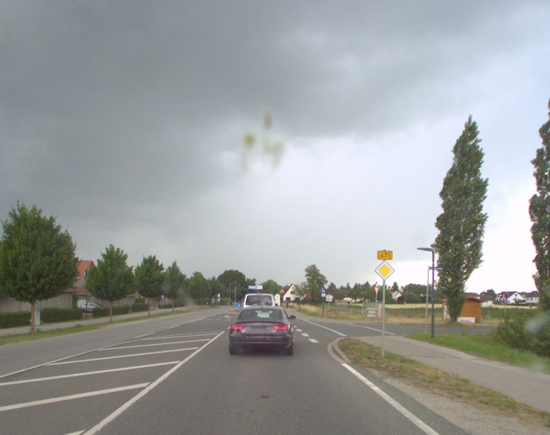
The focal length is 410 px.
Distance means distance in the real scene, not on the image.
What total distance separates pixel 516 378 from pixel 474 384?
205 centimetres

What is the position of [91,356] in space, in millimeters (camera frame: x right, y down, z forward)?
(-5143, 3796, 10592)

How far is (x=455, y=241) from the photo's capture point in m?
31.7

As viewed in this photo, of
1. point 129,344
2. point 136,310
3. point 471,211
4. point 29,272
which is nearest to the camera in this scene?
point 129,344

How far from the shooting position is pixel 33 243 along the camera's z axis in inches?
883

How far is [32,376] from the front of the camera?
7.74 meters

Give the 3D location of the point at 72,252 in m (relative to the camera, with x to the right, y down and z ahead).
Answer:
(-12.16, 2.08, 23.80)

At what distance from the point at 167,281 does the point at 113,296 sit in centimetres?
1278

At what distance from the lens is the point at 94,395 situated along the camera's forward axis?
6.12 metres

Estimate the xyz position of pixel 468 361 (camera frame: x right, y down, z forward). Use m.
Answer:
(5.59, 4.11, 11.47)

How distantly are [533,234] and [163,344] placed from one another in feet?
97.1

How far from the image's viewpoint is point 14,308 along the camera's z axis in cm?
3446

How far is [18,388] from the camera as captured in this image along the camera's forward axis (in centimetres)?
665

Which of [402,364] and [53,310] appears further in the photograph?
[53,310]

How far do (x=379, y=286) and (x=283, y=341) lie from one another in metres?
24.1

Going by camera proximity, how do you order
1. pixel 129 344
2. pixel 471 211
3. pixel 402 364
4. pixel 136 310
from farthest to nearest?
pixel 136 310
pixel 471 211
pixel 129 344
pixel 402 364

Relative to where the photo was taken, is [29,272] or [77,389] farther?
[29,272]

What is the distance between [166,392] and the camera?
6.32 m

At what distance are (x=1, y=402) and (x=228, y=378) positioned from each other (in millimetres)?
3816

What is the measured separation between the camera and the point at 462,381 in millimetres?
7788

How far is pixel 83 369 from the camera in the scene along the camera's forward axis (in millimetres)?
8353

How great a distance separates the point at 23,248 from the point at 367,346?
1932 cm

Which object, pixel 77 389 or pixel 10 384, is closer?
pixel 77 389
